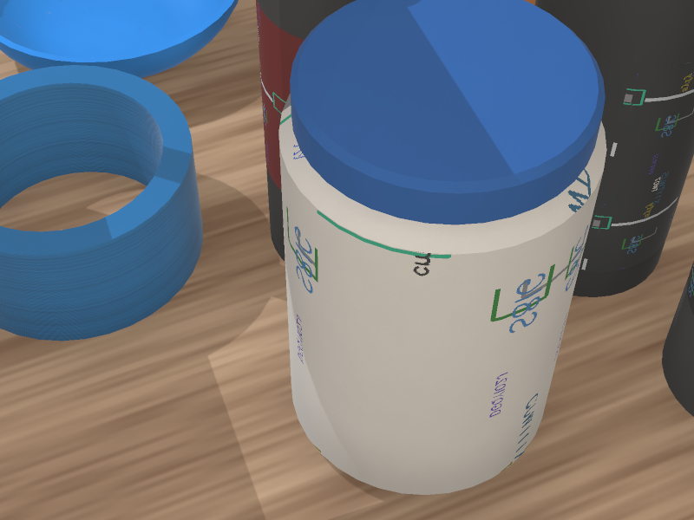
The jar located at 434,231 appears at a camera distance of 11.3 inches.
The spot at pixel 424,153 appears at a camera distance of 11.1 inches.
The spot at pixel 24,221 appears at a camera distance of 18.3 inches.
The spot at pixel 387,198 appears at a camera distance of 11.1 inches.
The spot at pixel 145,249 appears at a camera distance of 16.1 inches.
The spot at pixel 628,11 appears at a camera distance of 13.5 inches.
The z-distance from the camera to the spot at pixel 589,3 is 13.7 inches.
